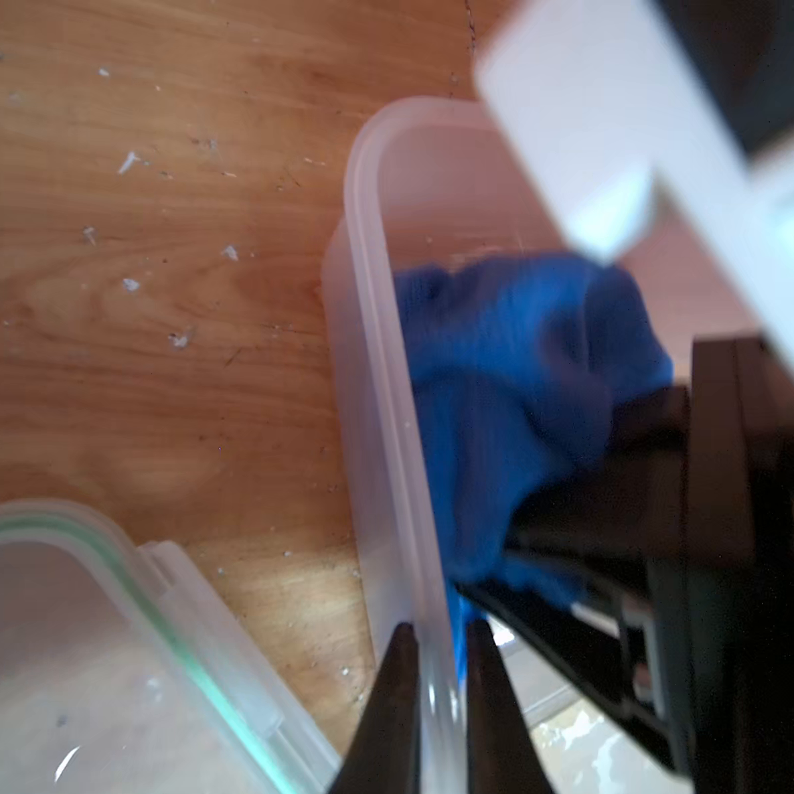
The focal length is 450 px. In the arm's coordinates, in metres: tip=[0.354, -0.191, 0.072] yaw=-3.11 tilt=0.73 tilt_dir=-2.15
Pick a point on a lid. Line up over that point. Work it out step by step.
Lid: pixel (15, 659)
Where the gripper would land: (440, 643)
Error right in the image ≈ -0.084 m
Error up in the image ≈ -0.007 m
Image right, in the arm's axes = (cos(yaw), sin(yaw)) = (cos(-3.11), sin(-3.11)) = (-1.000, -0.032)
Image up, in the arm's axes = (-sin(yaw), cos(yaw)) = (0.032, -1.000)
Move = error right · image right + error up · image up = -0.084 · (-1.000, -0.032) + (-0.007) · (0.032, -1.000) = (0.084, 0.010) m
Goal = tip + move = (0.354, -0.191) + (0.084, 0.010) = (0.438, -0.181) m
Length of the move = √(0.084² + 0.010²) = 0.085 m
Lined up before the move (within 0.02 m)? 0.085 ≥ 0.02, so no
